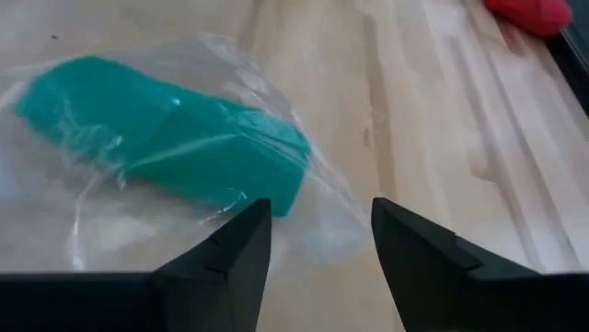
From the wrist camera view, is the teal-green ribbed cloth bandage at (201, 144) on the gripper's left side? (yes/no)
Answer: Yes
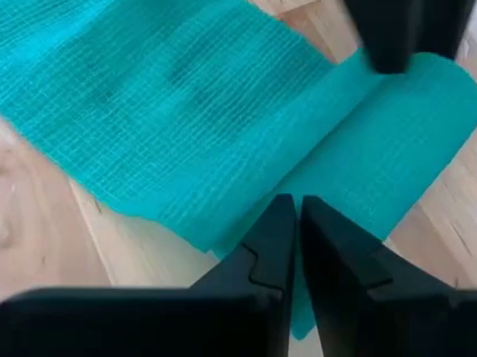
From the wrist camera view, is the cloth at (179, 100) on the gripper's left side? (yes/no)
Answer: Yes
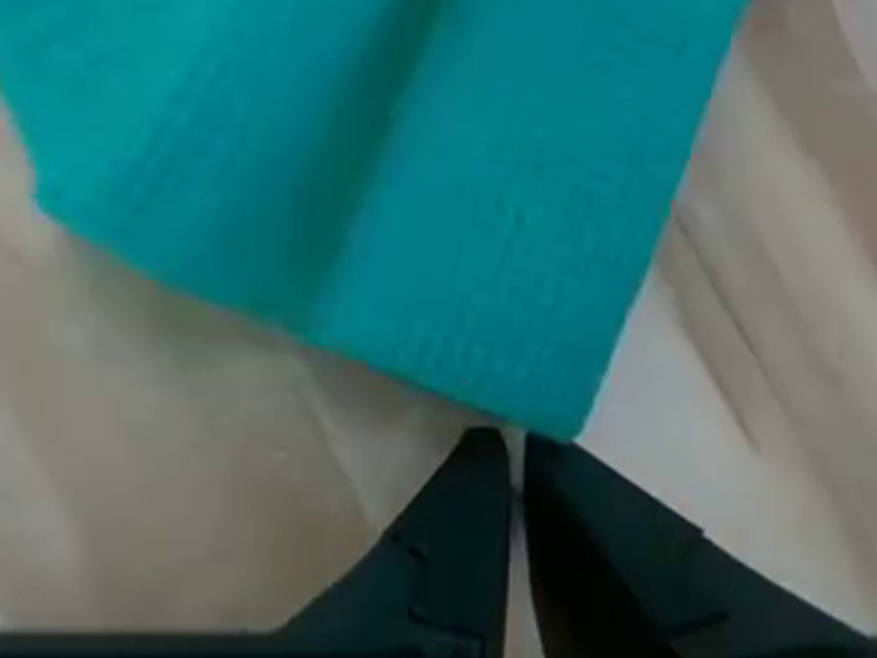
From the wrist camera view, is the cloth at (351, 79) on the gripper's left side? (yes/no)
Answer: Yes
